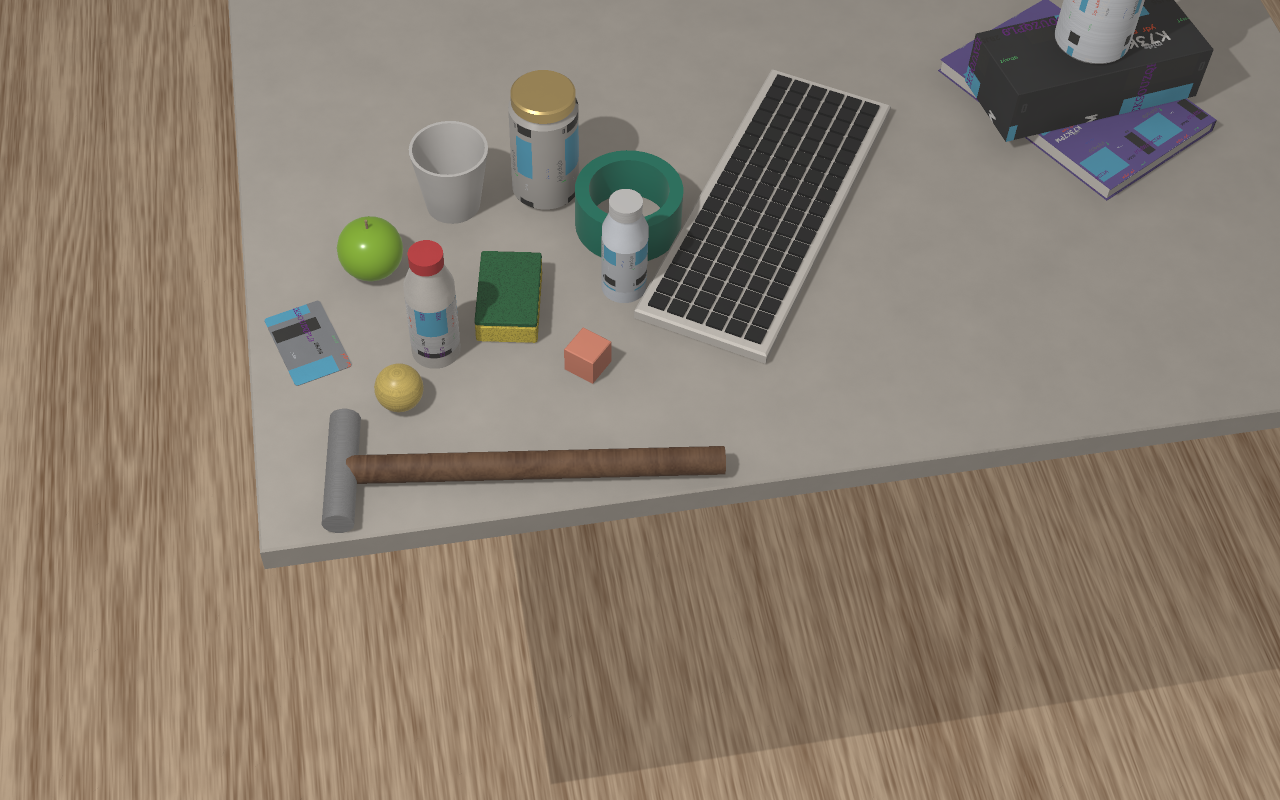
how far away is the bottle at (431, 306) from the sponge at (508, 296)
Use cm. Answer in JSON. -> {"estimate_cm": 10}
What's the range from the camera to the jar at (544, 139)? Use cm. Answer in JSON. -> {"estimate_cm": 157}
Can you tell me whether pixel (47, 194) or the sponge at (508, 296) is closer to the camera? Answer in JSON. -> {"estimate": "sponge at (508, 296)"}
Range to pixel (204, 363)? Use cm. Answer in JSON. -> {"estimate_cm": 262}
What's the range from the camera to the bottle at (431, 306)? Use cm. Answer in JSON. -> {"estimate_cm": 147}
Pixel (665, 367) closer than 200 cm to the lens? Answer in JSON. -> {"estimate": true}
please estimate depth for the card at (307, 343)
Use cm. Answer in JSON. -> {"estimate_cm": 155}
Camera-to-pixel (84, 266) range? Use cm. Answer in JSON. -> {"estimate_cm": 273}
